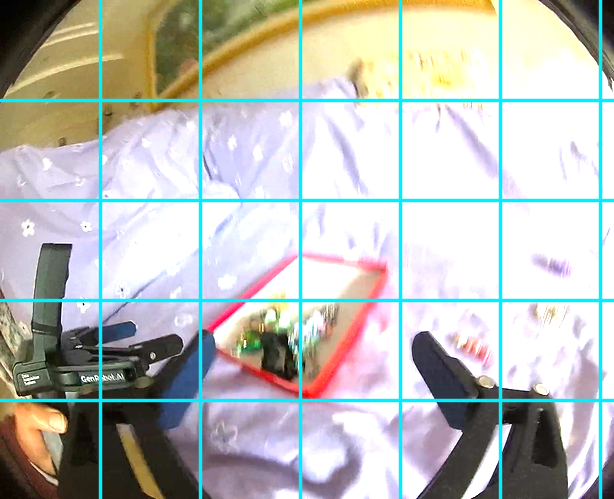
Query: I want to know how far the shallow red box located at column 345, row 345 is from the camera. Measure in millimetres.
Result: The depth is 286 millimeters.
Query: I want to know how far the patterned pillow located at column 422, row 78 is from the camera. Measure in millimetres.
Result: Depth: 497 millimeters.
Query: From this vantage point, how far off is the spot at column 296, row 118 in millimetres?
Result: That's 628 millimeters.
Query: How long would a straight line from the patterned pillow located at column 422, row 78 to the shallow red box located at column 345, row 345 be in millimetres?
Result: About 763 millimeters, straight-line.
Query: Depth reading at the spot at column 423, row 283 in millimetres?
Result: The spot at column 423, row 283 sits about 386 millimeters away.
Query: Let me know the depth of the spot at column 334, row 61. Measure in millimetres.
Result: Its depth is about 663 millimeters.
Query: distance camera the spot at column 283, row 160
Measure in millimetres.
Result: Estimated at 685 millimeters.
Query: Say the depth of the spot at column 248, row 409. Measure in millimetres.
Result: I'd say 211 millimeters.
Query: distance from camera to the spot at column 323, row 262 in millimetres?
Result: Around 507 millimeters.
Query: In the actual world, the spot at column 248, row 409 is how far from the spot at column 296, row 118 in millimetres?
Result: Roughly 733 millimeters in a straight line.
